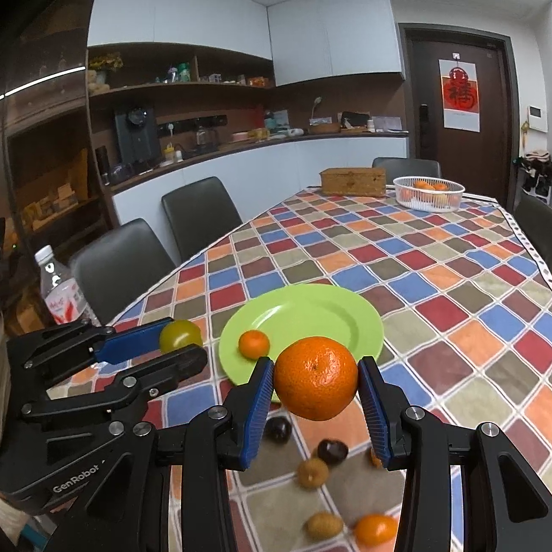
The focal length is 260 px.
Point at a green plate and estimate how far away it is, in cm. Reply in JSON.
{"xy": [291, 313], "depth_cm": 39.7}
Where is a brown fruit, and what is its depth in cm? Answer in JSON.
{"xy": [312, 472], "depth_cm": 18.4}
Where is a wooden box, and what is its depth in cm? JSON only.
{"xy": [367, 183], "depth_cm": 92.0}
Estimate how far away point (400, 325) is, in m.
0.36
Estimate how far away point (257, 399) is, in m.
0.09
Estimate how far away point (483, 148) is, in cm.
168.3
